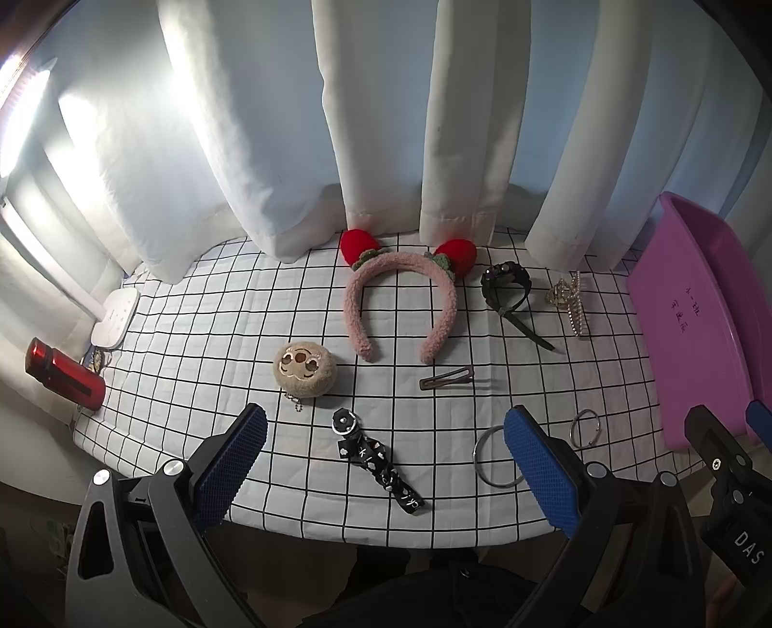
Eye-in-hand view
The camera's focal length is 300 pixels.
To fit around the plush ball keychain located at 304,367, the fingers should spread 6.9cm.
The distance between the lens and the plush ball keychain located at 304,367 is 31.9cm.
